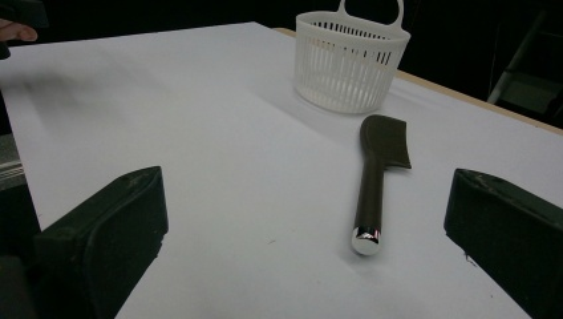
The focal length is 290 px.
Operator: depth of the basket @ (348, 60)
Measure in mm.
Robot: approximately 316 mm
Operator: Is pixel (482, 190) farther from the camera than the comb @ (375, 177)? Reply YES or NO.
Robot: NO
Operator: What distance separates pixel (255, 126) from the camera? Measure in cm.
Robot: approximately 32.4 cm
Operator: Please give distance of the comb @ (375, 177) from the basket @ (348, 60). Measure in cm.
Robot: approximately 14.4 cm
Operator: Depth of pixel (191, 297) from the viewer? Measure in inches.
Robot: approximately 6.6 in
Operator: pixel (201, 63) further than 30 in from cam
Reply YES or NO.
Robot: NO
